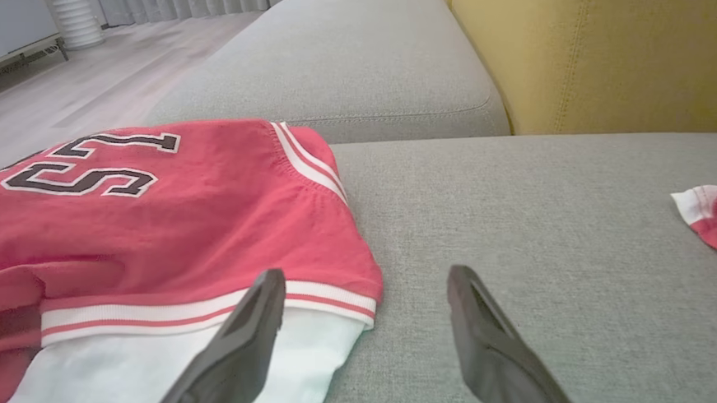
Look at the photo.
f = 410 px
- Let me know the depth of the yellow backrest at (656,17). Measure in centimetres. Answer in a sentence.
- The camera is separated from the yellow backrest at (656,17) by 41.4 centimetres.
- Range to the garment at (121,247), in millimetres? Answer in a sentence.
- The garment at (121,247) appears at a camera distance of 208 millimetres.
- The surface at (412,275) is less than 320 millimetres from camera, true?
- Yes
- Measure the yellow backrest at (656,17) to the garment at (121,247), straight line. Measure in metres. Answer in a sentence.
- The segment joining the yellow backrest at (656,17) and the garment at (121,247) has a length of 0.512 metres.
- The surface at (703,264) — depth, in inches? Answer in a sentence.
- Along the camera's viewing axis, the surface at (703,264) is 8.3 inches out.
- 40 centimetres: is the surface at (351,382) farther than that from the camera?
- No
